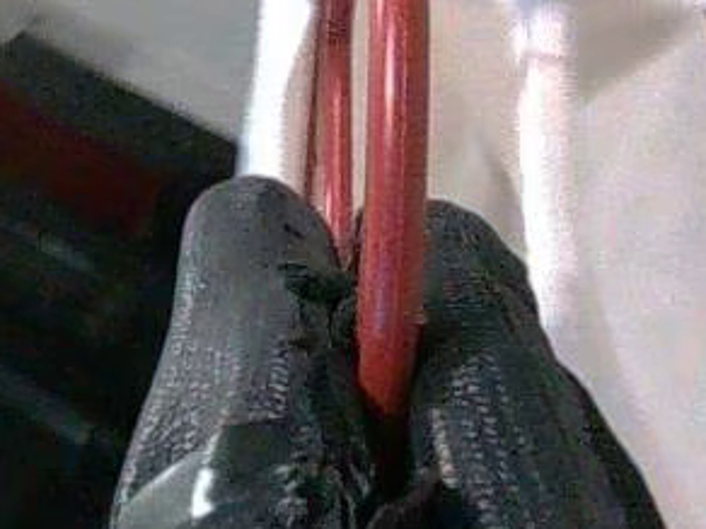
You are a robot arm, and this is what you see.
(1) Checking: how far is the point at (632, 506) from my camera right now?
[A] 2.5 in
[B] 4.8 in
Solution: [A] 2.5 in
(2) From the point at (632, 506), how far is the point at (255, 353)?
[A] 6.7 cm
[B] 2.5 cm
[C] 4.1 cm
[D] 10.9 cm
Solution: [B] 2.5 cm
